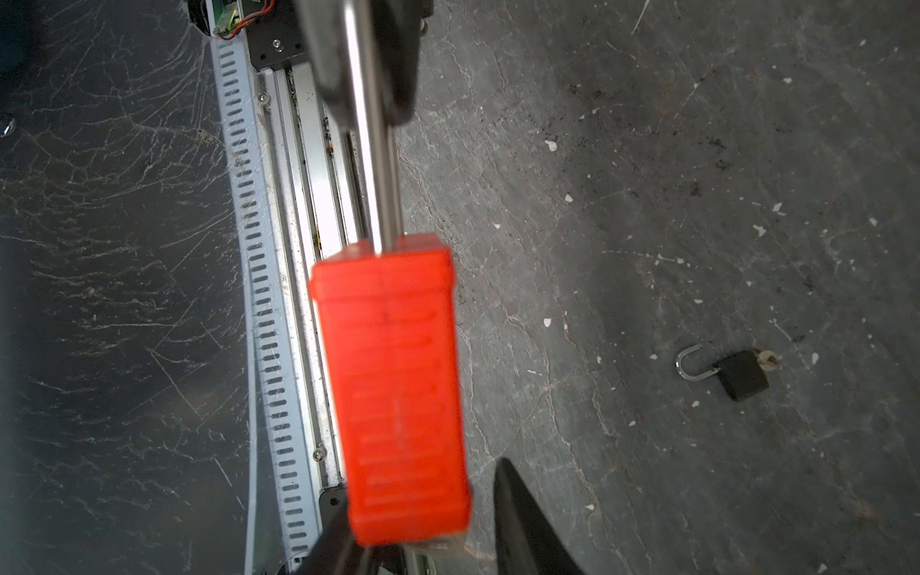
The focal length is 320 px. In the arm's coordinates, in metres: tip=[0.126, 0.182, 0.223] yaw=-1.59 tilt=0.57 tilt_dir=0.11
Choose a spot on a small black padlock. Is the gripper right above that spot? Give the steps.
Small black padlock: at (739, 370)
Going straight down, the gripper lands at: (455, 367)
Offset right in the image ≈ 0.243 m
Offset up in the image ≈ 0.002 m
Image right, in the arm's axes = (cos(yaw), sin(yaw)) = (cos(-1.59), sin(-1.59)) = (-0.019, -1.000)
Image up, in the arm's axes = (-sin(yaw), cos(yaw)) = (1.000, -0.019)
Move = offset right × image right + offset up × image up = 0.243 × (-0.019, -1.000) + 0.002 × (1.000, -0.019) = (-0.003, -0.243) m
New position = tip + move = (0.126, 0.182) + (-0.003, -0.243) = (0.123, -0.061) m
Distance to move = √((-0.003)² + (-0.243)²) = 0.243 m
Lined up (within 0.02 m)? 0.243 ≥ 0.02, so no
